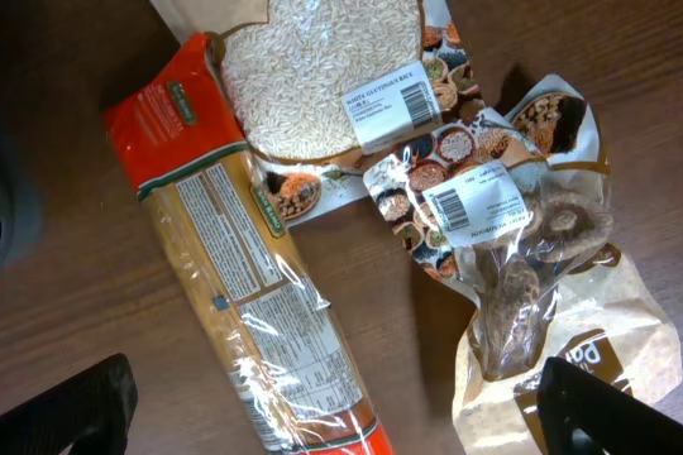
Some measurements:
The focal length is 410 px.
The packet at (x=263, y=314), left or right of the fingertips, and how much (cm)? A rough figure will do. Answer in JSON. Use signs: + is right.
Answer:
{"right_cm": -4}
How far forward until the jaws are level with the packet at (x=263, y=314) (cm)? A rough figure will do. Answer in JSON.
Answer:
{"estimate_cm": 12}
